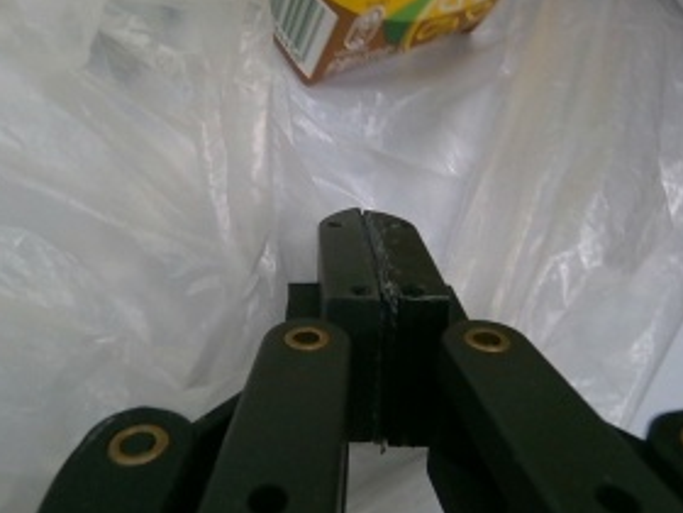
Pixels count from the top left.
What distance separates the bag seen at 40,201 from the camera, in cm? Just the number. 8.9
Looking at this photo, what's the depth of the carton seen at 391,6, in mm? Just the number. 118
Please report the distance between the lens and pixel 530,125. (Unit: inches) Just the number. 6.0
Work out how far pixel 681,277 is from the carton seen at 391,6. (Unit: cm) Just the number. 10.7
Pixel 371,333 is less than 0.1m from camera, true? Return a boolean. True
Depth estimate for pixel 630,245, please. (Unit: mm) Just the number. 146
